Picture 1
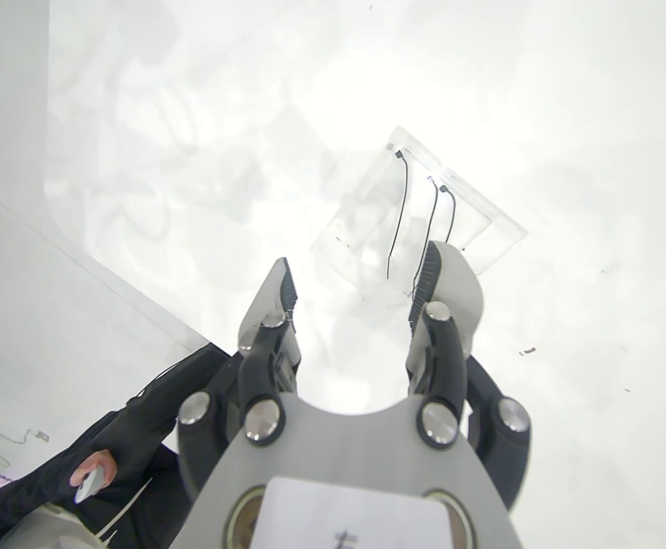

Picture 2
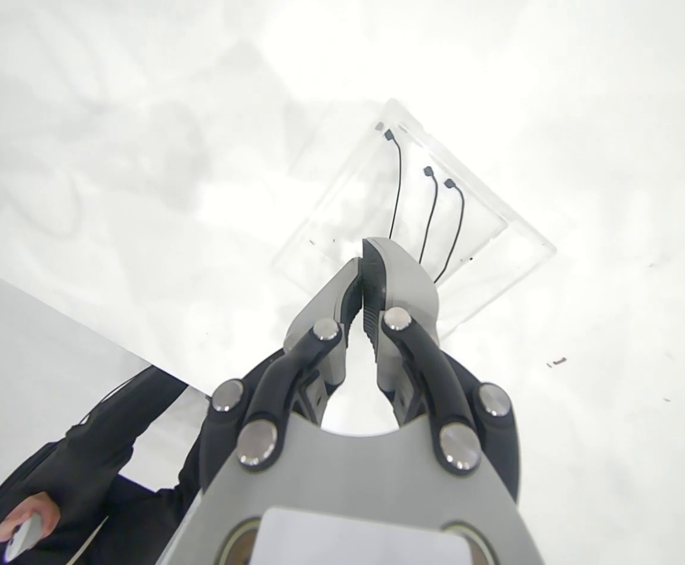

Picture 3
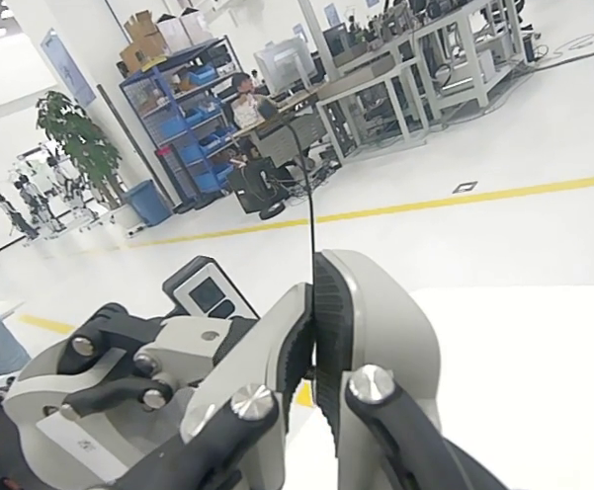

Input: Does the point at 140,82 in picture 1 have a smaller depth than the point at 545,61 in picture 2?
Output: no
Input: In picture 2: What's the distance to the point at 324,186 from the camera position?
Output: ~14.9 cm
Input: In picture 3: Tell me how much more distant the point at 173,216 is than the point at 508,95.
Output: ~172.5 cm
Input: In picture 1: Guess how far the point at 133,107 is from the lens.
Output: ~19.3 cm
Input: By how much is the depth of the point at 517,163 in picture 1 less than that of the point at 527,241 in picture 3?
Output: 168.3 cm
